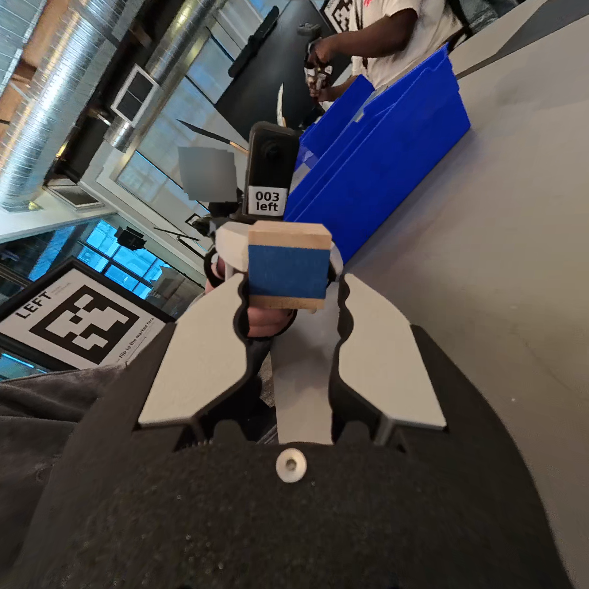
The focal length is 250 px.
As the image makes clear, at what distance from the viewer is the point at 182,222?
498.9 cm

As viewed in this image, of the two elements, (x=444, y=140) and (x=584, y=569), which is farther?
(x=444, y=140)

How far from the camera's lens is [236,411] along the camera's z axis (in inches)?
2.80

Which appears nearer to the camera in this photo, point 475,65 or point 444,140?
point 444,140

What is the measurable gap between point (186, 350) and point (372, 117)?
57.0cm

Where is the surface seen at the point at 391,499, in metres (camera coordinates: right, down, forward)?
(0.018, 0.037, 0.045)

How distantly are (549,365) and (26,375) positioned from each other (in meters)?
4.695

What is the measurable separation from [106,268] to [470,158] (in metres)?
5.689

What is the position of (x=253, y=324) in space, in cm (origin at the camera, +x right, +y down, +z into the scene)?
(-3.9, 2.9, 23.6)

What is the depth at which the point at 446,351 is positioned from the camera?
0.580ft

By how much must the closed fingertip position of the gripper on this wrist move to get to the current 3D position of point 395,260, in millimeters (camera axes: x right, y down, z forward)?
(117, -30, 141)

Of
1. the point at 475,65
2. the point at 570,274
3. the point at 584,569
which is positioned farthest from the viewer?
the point at 475,65

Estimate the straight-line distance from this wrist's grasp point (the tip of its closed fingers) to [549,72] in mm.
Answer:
408

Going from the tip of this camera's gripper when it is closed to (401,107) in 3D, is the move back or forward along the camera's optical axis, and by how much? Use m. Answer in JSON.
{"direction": "forward", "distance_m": 0.156}

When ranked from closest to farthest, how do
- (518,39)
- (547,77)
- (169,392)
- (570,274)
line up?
(169,392) → (570,274) → (547,77) → (518,39)

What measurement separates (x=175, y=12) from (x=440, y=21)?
439.6 centimetres

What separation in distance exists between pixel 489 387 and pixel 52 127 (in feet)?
13.290

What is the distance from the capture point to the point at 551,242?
16.8 cm

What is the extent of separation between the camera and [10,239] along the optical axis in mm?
2620

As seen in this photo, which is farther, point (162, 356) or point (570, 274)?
point (570, 274)

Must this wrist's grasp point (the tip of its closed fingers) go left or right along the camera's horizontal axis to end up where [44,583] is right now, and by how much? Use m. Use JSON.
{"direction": "left", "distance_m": 0.038}

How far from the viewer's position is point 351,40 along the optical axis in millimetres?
894

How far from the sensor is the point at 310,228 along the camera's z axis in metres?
0.128

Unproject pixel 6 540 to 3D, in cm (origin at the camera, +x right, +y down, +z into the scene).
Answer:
(-23.6, 20.1, 20.2)

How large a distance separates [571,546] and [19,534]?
1.214ft

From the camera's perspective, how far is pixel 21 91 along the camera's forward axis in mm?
2313

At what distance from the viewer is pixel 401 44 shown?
902 millimetres
